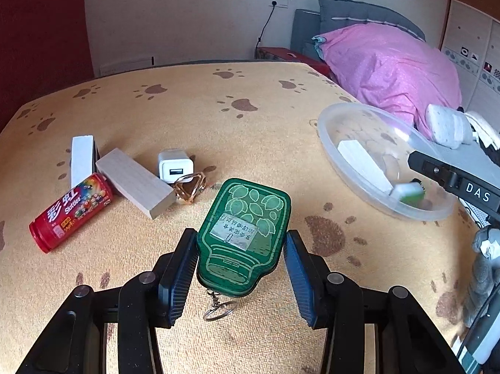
[request] Told to pick the object farther right in the photo, which should the robot choose: the white bar or the white charger?
[reply] the white charger
[request] If the white bar were turned to face toward the green tag near x=244, y=235, which way would it face in the image, left or right?
[reply] right
[request] Suppose the red candy tube slid a tiny bit right within the picture. Would its on-screen distance from the white charger grow?
[reply] no
[request] For the red candy tube to come early in a sideways sweep across the picture, which side should the sweep start on, left or right?
[reply] left
[request] Which image half, right or left, should the arm drop a lid in so it is on the other side from the wooden block near x=136, y=182?
[reply] right
[request] If this photo were converted to a disparity image with closer points shown lighter, which would be darker, the wooden block near x=136, y=182 or the green tag near x=244, y=235?
[reply] the wooden block
